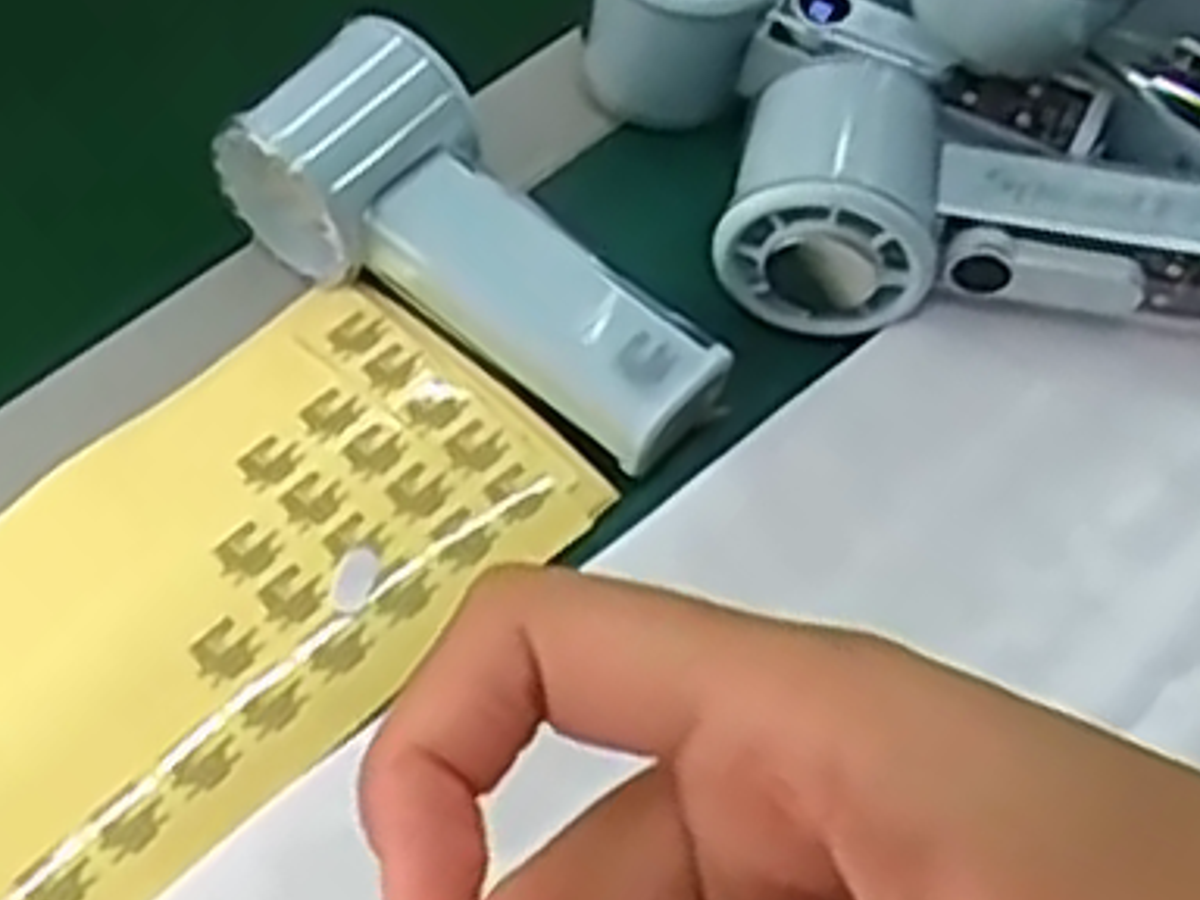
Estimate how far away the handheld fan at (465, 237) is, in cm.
48.8
